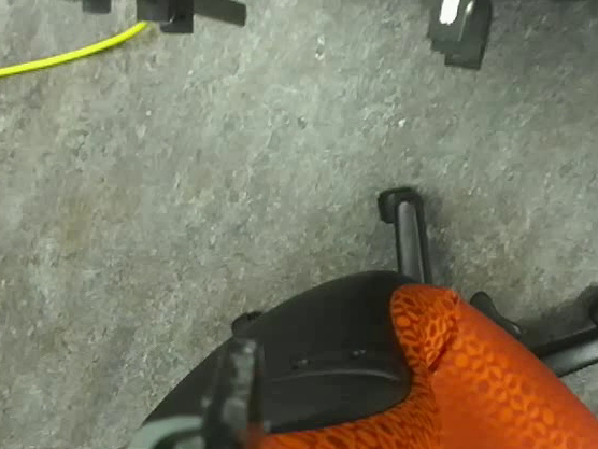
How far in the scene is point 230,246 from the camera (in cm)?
129.6

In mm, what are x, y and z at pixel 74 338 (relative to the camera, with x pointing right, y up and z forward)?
(-403, -206, 1420)

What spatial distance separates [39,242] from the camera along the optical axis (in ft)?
4.62

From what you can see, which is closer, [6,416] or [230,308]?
[230,308]

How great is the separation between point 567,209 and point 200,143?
1.888 feet

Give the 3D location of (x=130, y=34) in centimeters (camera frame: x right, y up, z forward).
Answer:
(-26.9, 30.2, 128.7)

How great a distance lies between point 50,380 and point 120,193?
39.1 centimetres

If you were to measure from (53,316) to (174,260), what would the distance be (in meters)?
0.27

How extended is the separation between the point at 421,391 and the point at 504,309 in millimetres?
673

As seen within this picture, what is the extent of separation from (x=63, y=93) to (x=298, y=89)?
0.41m

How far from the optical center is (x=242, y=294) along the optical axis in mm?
1303

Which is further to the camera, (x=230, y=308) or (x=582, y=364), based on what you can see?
(x=230, y=308)

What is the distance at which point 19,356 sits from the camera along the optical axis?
4.801ft

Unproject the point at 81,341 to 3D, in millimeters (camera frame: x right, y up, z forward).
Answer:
(-391, -211, 1417)

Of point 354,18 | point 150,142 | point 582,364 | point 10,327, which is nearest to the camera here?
point 582,364

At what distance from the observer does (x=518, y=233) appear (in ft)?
3.75

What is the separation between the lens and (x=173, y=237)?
1.33 meters

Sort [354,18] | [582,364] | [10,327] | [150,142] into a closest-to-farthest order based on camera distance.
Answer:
[582,364], [354,18], [150,142], [10,327]

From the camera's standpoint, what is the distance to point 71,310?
1.41 metres

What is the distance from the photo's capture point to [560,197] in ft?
3.67

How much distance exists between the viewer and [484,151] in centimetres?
114.3

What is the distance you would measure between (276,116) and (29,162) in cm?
46.0
